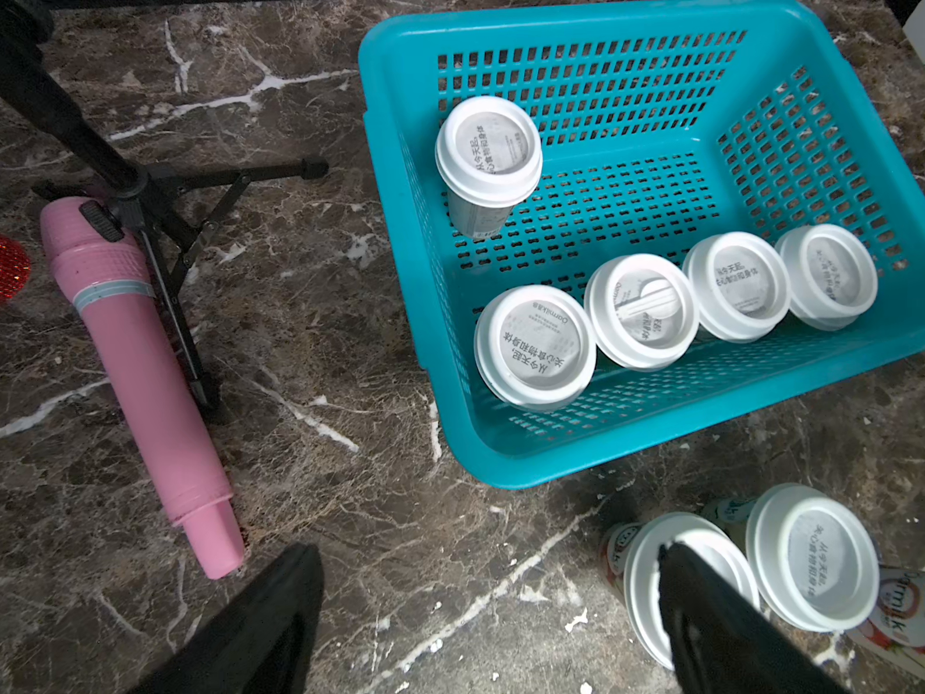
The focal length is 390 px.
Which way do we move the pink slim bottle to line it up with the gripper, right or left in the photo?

Right.

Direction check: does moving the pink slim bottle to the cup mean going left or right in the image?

Right.

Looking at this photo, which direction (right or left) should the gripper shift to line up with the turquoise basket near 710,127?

Right.

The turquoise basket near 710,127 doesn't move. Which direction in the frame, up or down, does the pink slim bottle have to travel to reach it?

Up.

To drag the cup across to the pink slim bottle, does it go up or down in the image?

Down.

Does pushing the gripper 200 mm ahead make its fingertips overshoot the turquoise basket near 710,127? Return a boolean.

False

